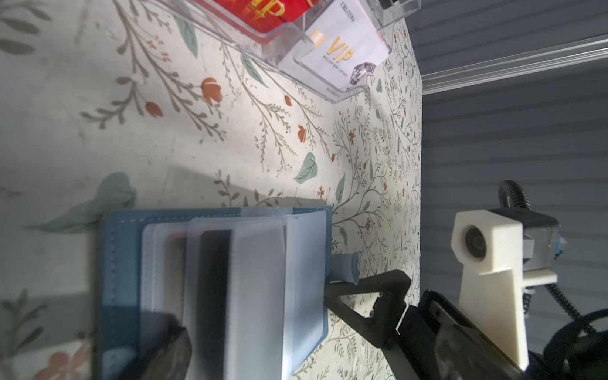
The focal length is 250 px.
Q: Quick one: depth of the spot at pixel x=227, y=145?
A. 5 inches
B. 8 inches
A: A.
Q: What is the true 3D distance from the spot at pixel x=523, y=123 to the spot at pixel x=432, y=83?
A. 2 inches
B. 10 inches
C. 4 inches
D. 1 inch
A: B.
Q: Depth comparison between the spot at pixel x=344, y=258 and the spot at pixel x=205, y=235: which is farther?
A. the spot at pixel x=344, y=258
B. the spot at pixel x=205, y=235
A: A.
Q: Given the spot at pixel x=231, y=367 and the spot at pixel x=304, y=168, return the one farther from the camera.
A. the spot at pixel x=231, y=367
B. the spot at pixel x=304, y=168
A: B.
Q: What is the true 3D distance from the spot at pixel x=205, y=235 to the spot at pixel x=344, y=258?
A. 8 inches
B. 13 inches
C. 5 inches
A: C.
